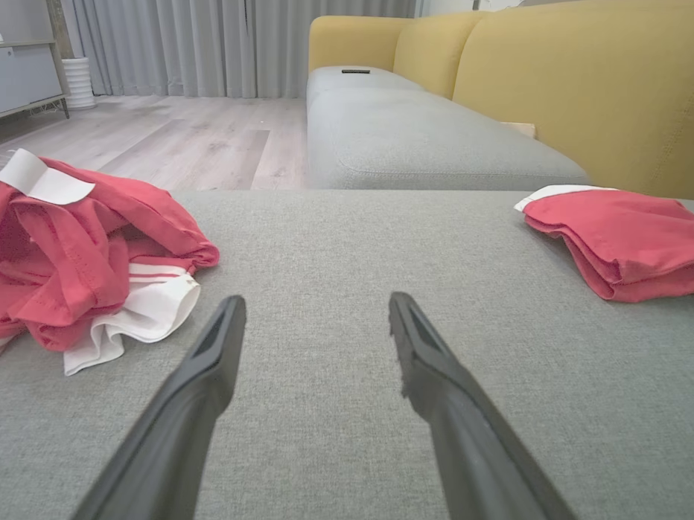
Relative to the camera, the spot at (291, 27) sits at a depth of 3381 mm.
The distance from the spot at (291, 27) to the spot at (500, 381) is 3913 mm.
By my estimate, the spot at (125, 324) is 229 mm from the camera.
Of the spot at (377, 268) and the spot at (528, 46), the one farther from the camera is the spot at (528, 46).
The spot at (500, 381) lies at roughly 235 mm from the camera.
By my estimate, the spot at (527, 58) is 1132 mm from the camera.
The distance from the spot at (125, 324) to the spot at (377, 268) is 202 mm.
